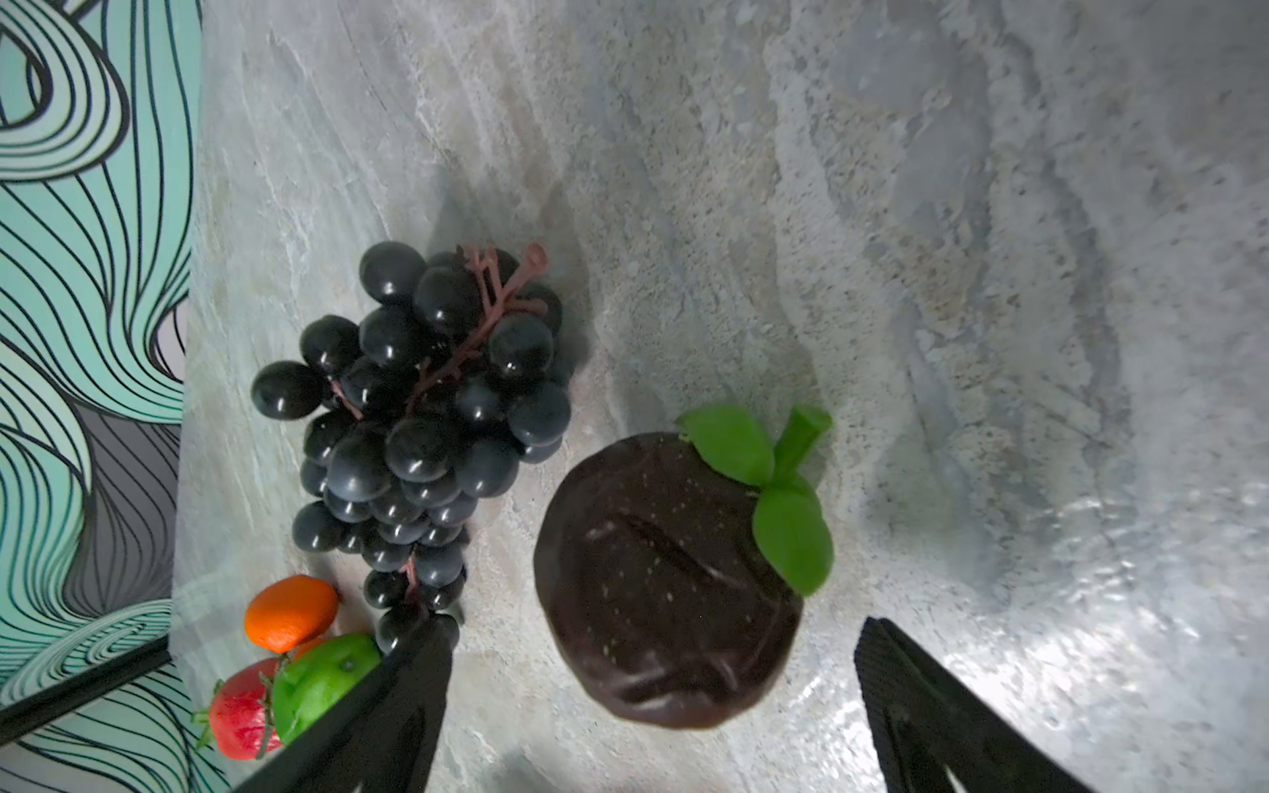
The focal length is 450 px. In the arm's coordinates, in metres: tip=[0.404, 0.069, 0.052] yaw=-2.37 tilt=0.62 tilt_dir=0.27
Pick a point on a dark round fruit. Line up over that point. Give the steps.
Dark round fruit: at (288, 384)
Spot straight below the gripper: (647, 644)
Gap right in the picture ≈ -0.123 m
Gap up in the picture ≈ 0.043 m
Picture right, in the arm's axes = (cos(yaw), sin(yaw)) = (cos(-2.37), sin(-2.37)) = (-0.717, -0.697)
Picture up, in the arm's axes = (-sin(yaw), cos(yaw)) = (0.697, -0.717)
Move = gap right × picture right + gap up × picture up = -0.123 × (-0.717, -0.697) + 0.043 × (0.697, -0.717) = (0.118, 0.055) m
Goal = tip + move = (0.404, 0.069) + (0.118, 0.055) = (0.522, 0.124) m
Distance to move = √(0.118² + 0.055²) = 0.130 m
Lined up already (within 0.02 m)? 0.130 ≥ 0.02, so no
